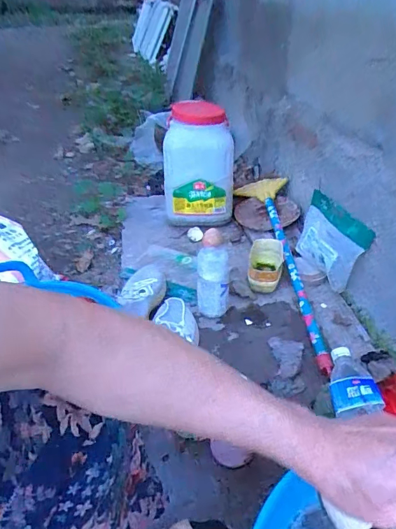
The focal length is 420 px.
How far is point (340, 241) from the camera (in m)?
0.972
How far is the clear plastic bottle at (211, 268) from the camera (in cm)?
87.7
